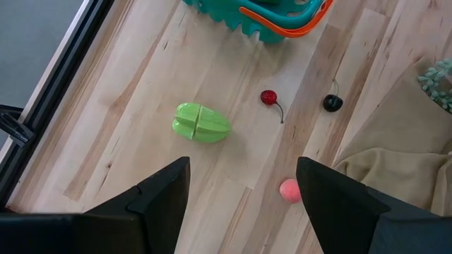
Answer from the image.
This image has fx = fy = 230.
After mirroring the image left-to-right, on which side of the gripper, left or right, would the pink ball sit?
Left

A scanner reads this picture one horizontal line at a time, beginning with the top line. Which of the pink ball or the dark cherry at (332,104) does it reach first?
The dark cherry

